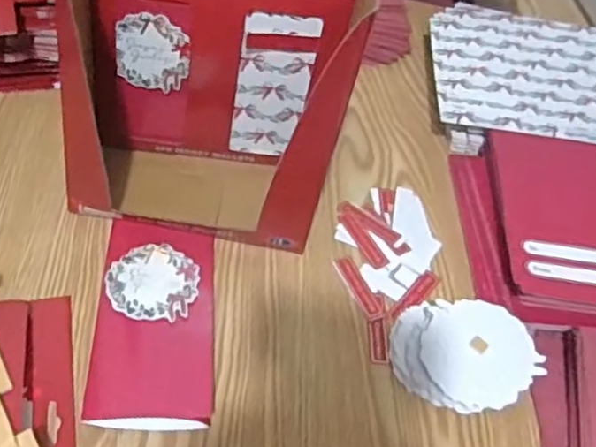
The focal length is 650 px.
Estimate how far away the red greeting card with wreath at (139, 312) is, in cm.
47.8
